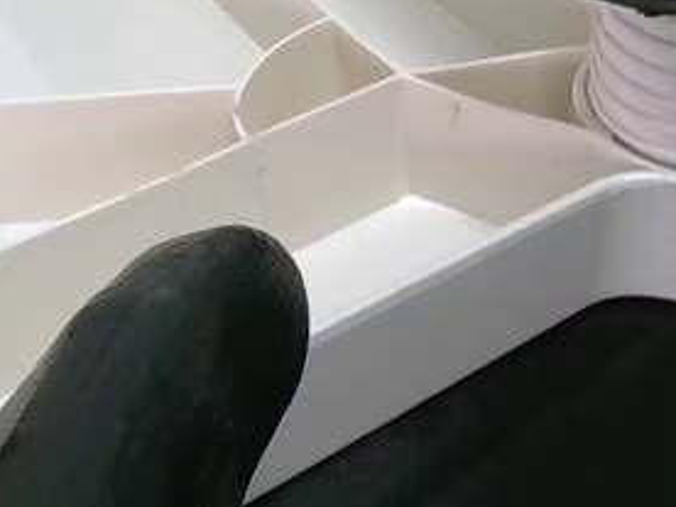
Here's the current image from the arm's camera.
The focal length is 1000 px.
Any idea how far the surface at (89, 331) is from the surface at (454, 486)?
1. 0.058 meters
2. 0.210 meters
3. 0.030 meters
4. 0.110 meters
4
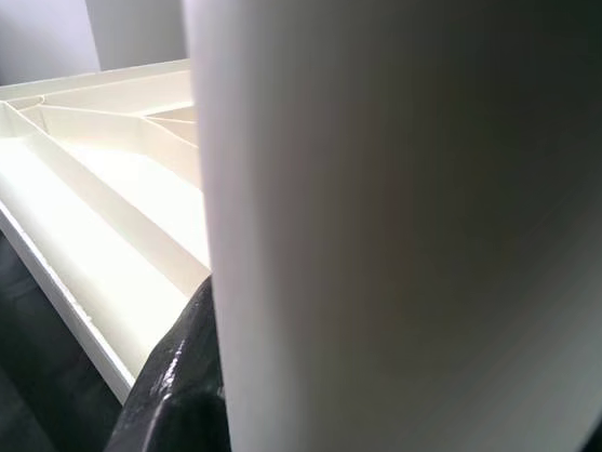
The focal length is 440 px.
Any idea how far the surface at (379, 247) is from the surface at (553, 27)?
0.028 meters
